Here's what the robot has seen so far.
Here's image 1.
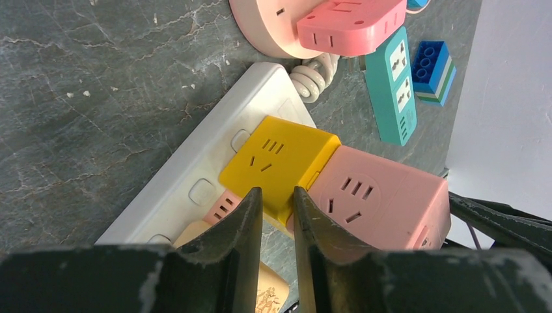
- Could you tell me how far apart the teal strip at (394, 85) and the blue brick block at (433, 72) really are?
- about 4.5 inches
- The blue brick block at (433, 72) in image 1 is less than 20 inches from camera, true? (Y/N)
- Y
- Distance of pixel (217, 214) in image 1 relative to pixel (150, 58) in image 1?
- about 4.1 inches
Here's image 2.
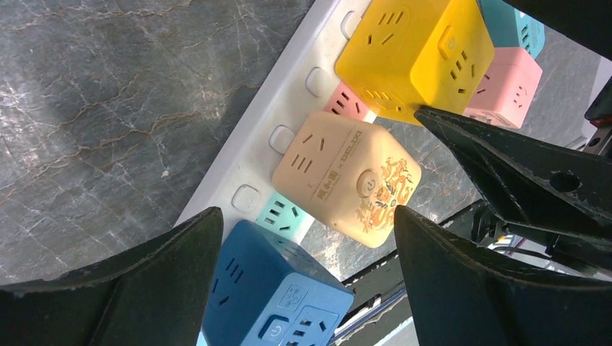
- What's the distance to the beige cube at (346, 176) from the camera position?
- about 5.9 inches
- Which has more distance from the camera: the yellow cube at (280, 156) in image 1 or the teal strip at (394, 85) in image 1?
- the teal strip
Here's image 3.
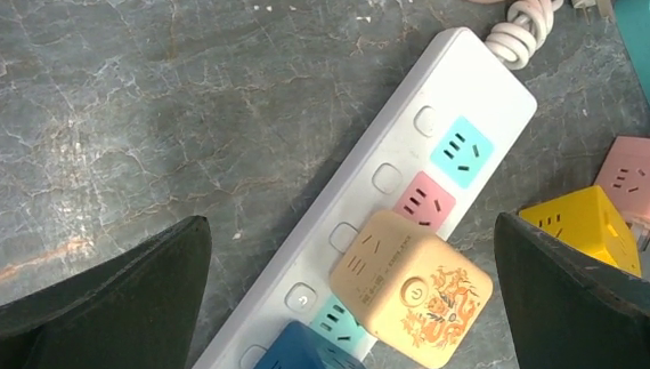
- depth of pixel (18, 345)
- about 2.7 inches
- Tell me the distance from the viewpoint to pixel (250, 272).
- about 11.9 inches
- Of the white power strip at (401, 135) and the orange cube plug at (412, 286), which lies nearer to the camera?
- the orange cube plug
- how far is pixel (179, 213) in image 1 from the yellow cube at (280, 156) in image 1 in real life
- about 2.8 inches
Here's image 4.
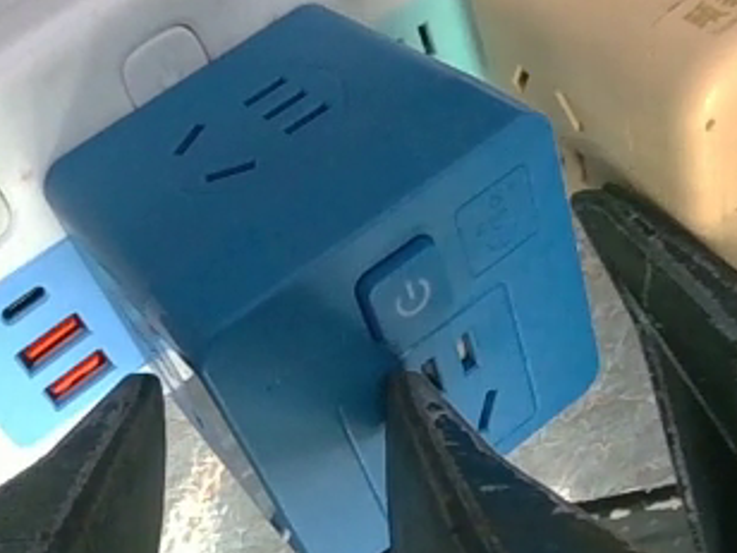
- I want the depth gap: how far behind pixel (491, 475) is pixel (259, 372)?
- about 1.1 inches
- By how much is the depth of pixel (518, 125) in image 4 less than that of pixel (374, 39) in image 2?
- 1.5 inches
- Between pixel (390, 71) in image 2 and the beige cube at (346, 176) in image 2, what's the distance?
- about 2.4 inches
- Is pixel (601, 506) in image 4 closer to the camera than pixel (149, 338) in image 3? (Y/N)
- N
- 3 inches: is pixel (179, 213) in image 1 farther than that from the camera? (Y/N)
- Y
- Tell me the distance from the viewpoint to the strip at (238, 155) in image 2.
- about 7.0 inches
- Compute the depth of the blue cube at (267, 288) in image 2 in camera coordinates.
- about 5.7 inches
